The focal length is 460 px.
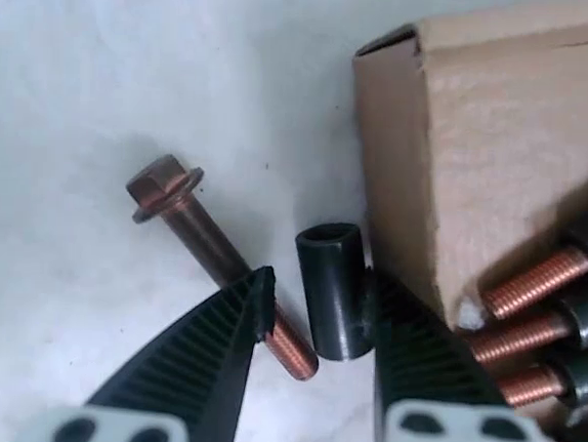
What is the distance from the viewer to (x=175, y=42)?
0.127 meters

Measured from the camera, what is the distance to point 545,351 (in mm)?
143

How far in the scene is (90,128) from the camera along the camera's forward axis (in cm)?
12.7

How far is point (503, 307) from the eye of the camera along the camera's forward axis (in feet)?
0.431

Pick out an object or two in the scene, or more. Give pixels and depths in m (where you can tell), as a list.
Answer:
- copper bolt (212,243): 0.135 m
- cardboard box (498,139)
- black sleeve (334,291): 0.138 m

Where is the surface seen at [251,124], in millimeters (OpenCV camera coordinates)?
(-12, -28, 134)

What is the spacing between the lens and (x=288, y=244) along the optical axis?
5.83 inches

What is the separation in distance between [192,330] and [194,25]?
0.267 ft

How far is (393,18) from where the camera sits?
13.5 centimetres

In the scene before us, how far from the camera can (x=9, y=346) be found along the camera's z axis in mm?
145

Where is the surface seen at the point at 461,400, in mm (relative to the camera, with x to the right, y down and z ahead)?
(30, 32, 84)

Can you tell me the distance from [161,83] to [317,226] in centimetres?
6.2

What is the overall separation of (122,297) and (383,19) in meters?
0.115

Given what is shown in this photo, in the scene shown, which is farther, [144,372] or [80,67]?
[80,67]

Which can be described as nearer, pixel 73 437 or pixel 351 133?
pixel 73 437

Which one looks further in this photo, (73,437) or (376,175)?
(376,175)

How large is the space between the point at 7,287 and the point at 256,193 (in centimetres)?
7.8

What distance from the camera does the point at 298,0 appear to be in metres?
0.129
